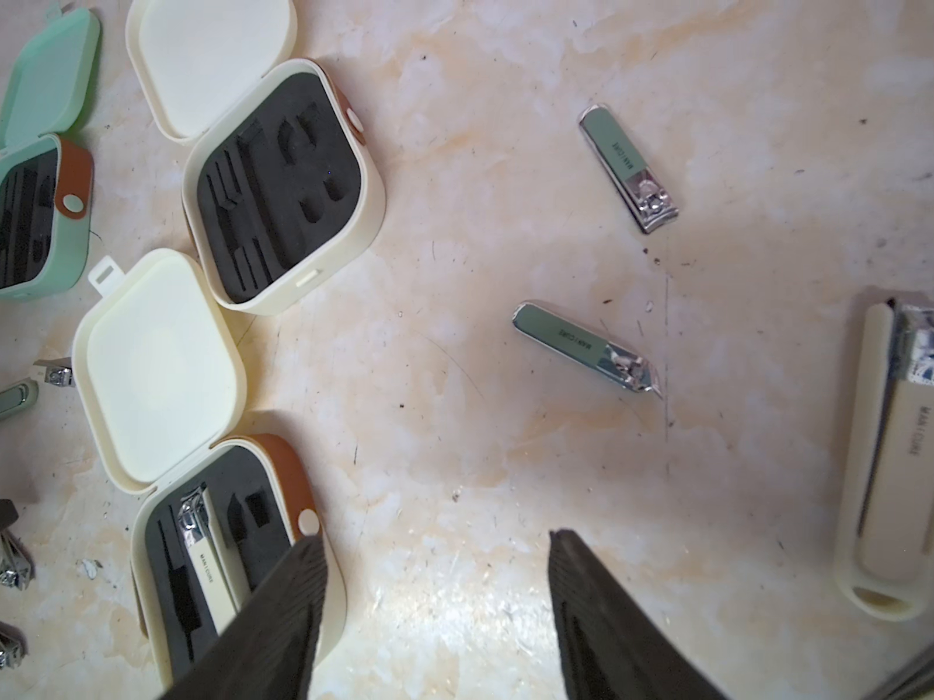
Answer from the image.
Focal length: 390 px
**Question:** Fingertips to the cream-handled clipper at <878, 533>: how far?
**Answer:** I estimate 14.2cm.

